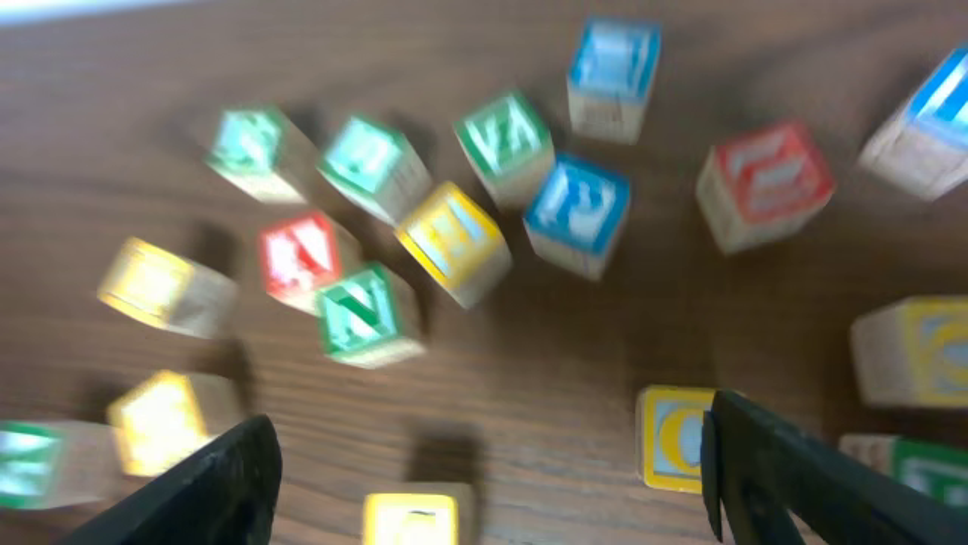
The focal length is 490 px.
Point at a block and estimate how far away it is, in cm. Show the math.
Location: (577, 217)
Opposite edges: (538, 198), (619, 234)
Size in pixels = sqrt((619 - 538)^2 + (234 - 198)^2) = 89 px
True size: about 3.2 cm
Depth = focal length * true size / size in pixels = 490 * 3.2 / 89 = 17.6 cm
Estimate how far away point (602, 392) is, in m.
0.187
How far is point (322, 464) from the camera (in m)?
0.203
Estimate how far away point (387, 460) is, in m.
0.197
